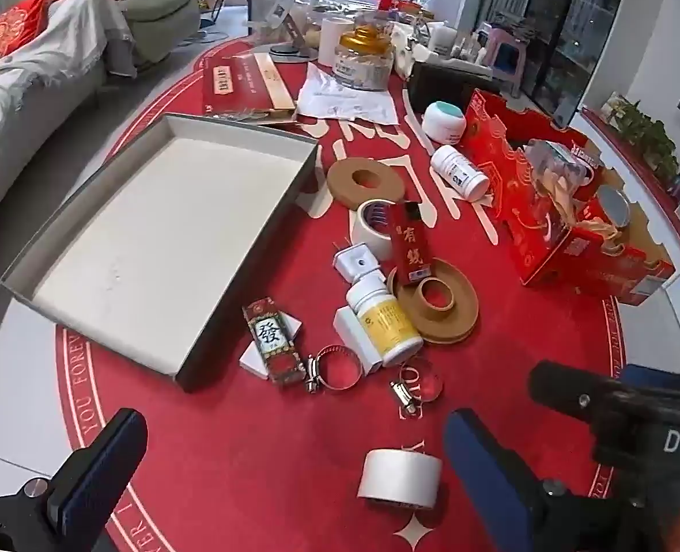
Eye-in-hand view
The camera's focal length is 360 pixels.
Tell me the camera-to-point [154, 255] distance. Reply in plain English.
Seen from the camera, point [154, 255] lies at a depth of 28.2 centimetres.
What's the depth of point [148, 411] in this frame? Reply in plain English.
Relative to the camera, point [148, 411] sits at a depth of 20.7 centimetres.
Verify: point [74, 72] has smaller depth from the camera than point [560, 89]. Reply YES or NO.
YES
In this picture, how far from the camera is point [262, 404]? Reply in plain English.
Point [262, 404] sits 22.7 centimetres from the camera.
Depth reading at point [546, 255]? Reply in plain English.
Point [546, 255] is at a depth of 30.2 centimetres.
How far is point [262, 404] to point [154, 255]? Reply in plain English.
The distance of point [262, 404] from point [154, 255] is about 16.4 centimetres.
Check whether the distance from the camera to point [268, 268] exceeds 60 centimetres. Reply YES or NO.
NO
